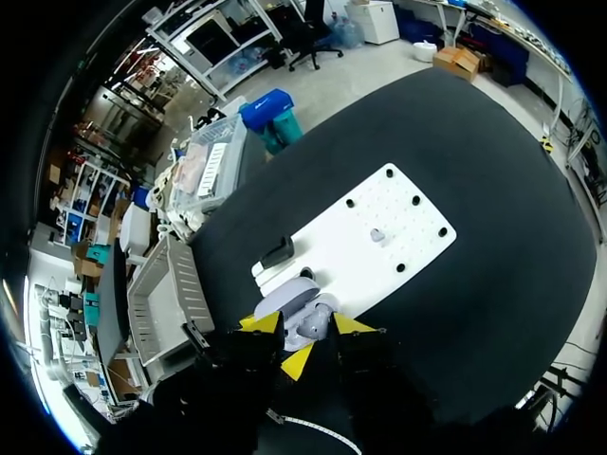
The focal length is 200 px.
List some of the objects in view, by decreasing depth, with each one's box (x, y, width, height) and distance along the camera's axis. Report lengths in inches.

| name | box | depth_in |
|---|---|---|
| clear plastic bin | [170, 114, 77, 98] | 26.1 |
| gray plastic basket | [128, 236, 86, 130] | 17.7 |
| small gray plastic part | [370, 228, 15, 15] | 9.5 |
| white perforated board | [256, 163, 201, 155] | 9.4 |
| small gray plastic part | [254, 277, 66, 44] | 4.4 |

